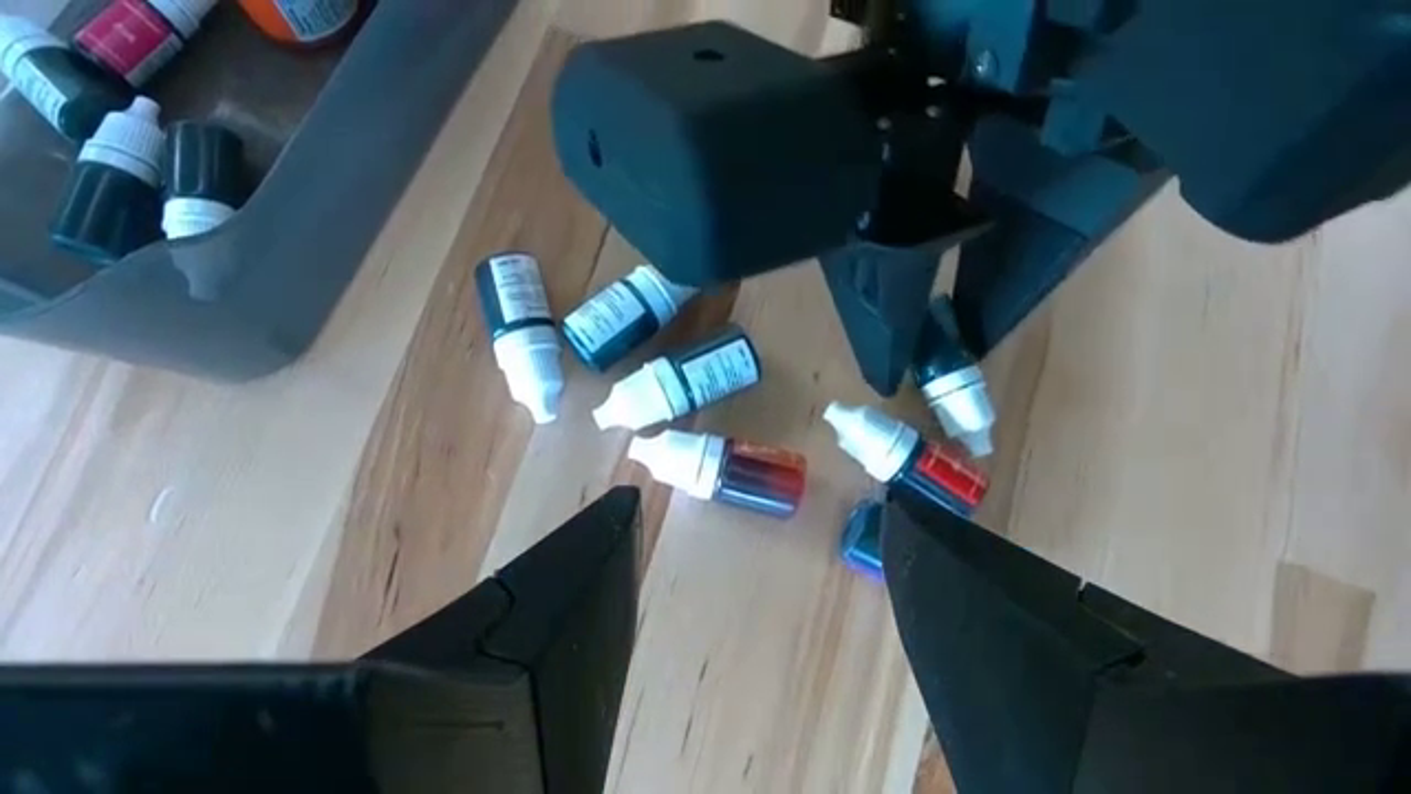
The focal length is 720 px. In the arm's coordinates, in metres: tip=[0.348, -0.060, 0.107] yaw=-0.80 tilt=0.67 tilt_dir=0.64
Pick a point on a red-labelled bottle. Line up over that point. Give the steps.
Red-labelled bottle: pixel (746, 475)
Where the gripper would land: (711, 578)
Error right in the picture ≈ 0.007 m
Error up in the picture ≈ 0.025 m
Picture right, in the arm's axes = (cos(yaw), sin(yaw)) = (cos(-0.80), sin(-0.80)) = (0.697, -0.717)
Picture up, in the arm's axes = (-sin(yaw), cos(yaw)) = (0.717, 0.697)
Move = error right × picture right + error up × picture up = 0.007 × (0.697, -0.717) + 0.025 × (0.717, 0.697) = (0.023, 0.012) m
Goal = tip + move = (0.348, -0.060) + (0.023, 0.012) = (0.371, -0.048) m
Distance to move = √(0.023² + 0.012²) = 0.026 m
Lined up before moving (within 0.02 m)? 0.026 ≥ 0.02, so no
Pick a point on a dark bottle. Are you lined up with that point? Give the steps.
Dark bottle: pixel (104, 223)
Where the gripper would land: (711, 578)
Error right in the picture ≈ -0.171 m
Error up in the picture ≈ 0.092 m
Picture right, in the arm's axes = (cos(yaw), sin(yaw)) = (cos(-0.80), sin(-0.80)) = (0.697, -0.717)
Picture up, in the arm's axes = (-sin(yaw), cos(yaw)) = (0.717, 0.697)
Move = error right × picture right + error up × picture up = -0.171 × (0.697, -0.717) + 0.092 × (0.717, 0.697) = (-0.053, 0.187) m
Goal = tip + move = (0.348, -0.060) + (-0.053, 0.187) = (0.295, 0.127) m
Distance to move = √((-0.053)² + 0.187²) = 0.194 m
Lined up (within 0.02 m)? 0.194 ≥ 0.02, so no
